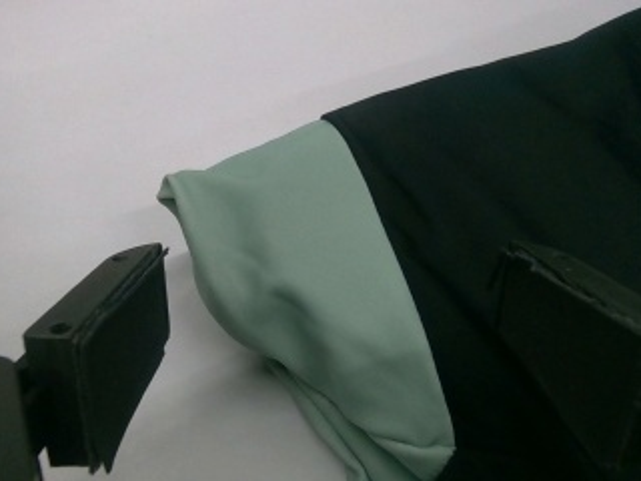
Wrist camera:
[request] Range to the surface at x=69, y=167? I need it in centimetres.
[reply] 17.3 cm, roughly.
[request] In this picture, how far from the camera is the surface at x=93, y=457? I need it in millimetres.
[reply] The camera is 66 mm from the surface at x=93, y=457.
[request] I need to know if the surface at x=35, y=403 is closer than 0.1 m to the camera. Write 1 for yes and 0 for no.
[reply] 1
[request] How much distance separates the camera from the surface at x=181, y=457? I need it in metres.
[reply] 0.115 m.
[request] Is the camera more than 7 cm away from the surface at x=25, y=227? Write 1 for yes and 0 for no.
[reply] 1
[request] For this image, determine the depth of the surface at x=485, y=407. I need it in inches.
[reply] About 4.3 in.
